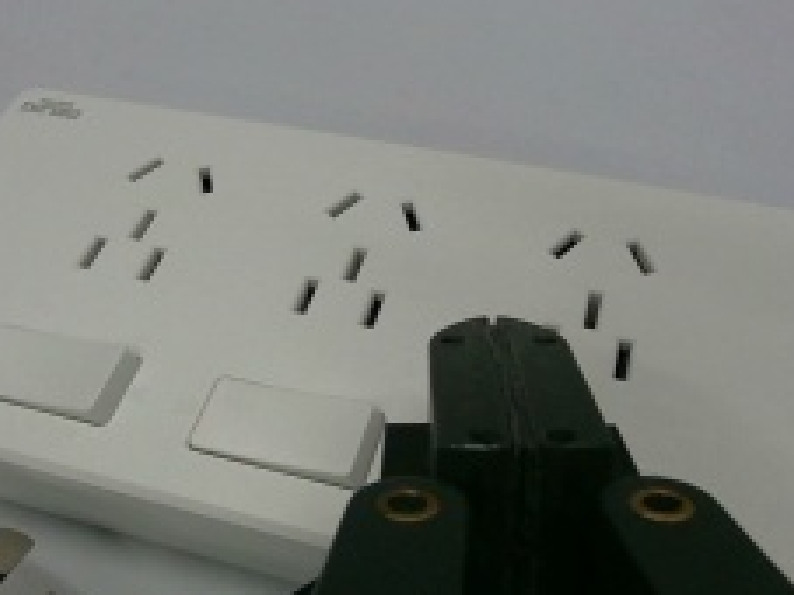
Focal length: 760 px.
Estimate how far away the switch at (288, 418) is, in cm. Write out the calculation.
Real size: about 1.4 cm
Edges: (276, 472), (296, 390)
Size in the image = sqrt((296 - 276)^2 + (472 - 390)^2) = 84 px
Distance = focal length * real size / size in the image = 760 * 1.4 / 84 = 12.7 cm
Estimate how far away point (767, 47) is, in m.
0.214
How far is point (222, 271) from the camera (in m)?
0.141
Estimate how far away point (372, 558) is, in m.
0.064
